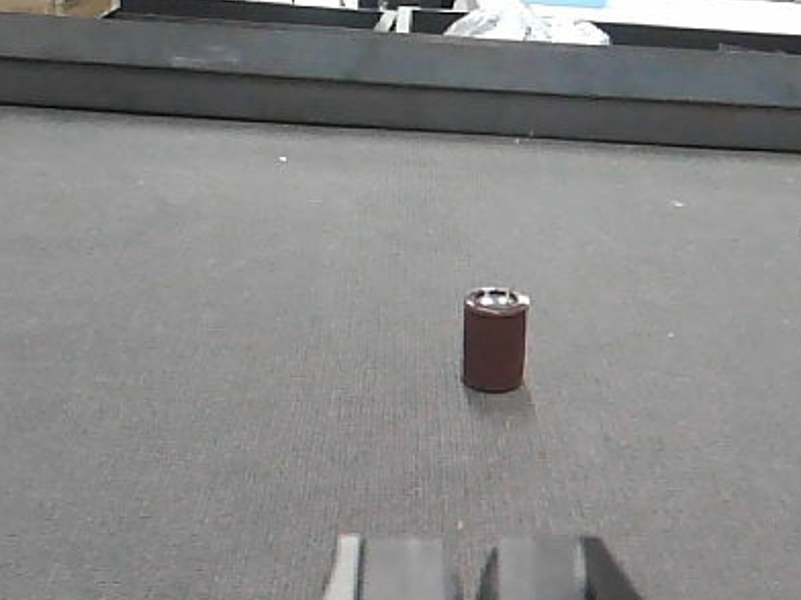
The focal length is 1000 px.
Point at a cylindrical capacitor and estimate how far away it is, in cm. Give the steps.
Position in the image: (495, 309)
Endpoints: (493, 391), (497, 289)
Size in pixels = √((497 - 493)² + (391 - 289)²) = 102 px
Actual size ≈ 4.8 cm
Depth = focal length × actual size / size in pixels = 1000 × 4.8 / 102 = 47.1 cm
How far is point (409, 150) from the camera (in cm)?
84.9
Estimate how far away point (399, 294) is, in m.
0.577
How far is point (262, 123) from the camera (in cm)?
88.8
